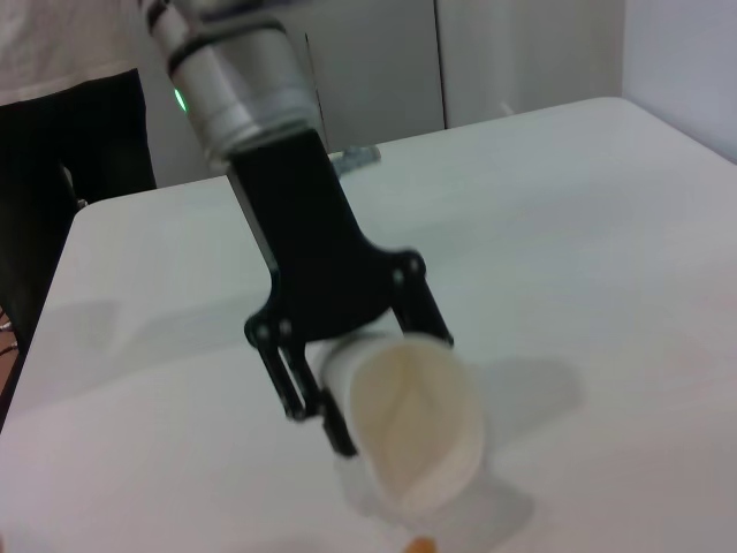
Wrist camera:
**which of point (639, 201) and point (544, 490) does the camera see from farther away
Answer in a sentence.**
Between point (544, 490) and point (639, 201), the one that lies farther from the camera is point (639, 201).

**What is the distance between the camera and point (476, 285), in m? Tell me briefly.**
Looking through the camera, point (476, 285) is about 0.526 metres away.

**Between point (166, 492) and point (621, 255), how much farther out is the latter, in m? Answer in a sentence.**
Along the viewing axis, point (621, 255) lies beyond point (166, 492) by 0.147 metres.

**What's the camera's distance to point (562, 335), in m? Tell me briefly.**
Judging by eye, point (562, 335) is 0.468 metres from the camera.

